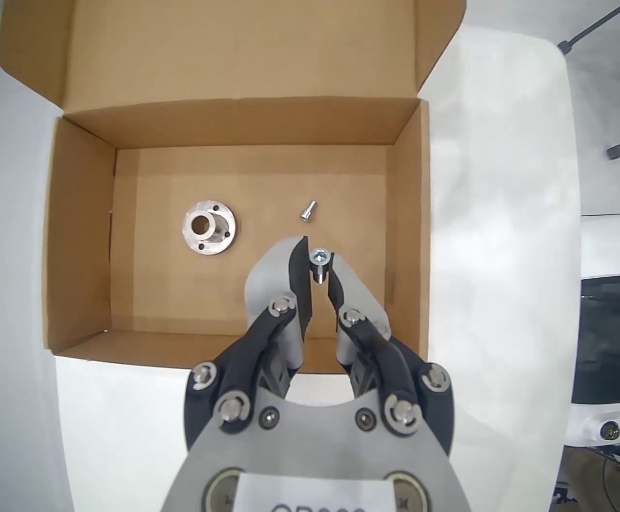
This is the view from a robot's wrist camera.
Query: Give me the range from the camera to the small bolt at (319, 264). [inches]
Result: 4.9 inches
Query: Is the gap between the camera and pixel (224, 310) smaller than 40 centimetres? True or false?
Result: true
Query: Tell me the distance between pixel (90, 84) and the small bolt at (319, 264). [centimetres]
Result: 24.1 centimetres
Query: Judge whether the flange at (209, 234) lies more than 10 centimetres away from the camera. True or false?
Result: true
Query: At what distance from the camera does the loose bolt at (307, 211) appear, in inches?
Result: 9.0 inches
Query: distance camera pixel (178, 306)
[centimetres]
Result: 24.1 centimetres
